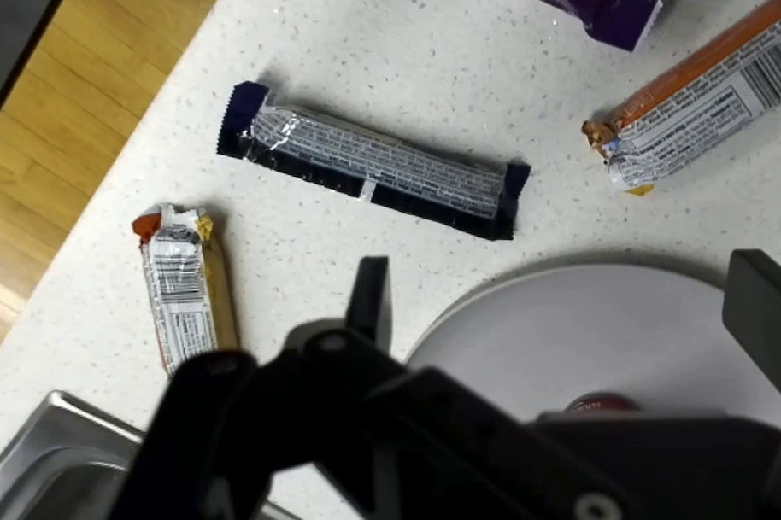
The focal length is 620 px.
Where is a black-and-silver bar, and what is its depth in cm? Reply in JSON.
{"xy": [376, 166], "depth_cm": 32.0}
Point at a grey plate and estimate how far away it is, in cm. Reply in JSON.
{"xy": [572, 334], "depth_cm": 38.0}
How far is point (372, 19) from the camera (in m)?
0.31
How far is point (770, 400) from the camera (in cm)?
39.3
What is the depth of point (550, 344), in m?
0.38
